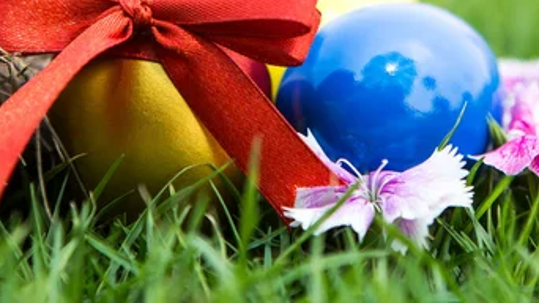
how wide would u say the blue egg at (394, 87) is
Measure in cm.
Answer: 4.7 centimeters, roughly.
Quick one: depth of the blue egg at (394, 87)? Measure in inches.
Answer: Estimated at 12.7 inches.
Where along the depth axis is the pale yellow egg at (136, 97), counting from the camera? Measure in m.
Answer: It's 0.315 meters away.
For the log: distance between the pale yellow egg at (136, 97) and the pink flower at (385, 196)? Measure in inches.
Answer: 2.2 inches or so.
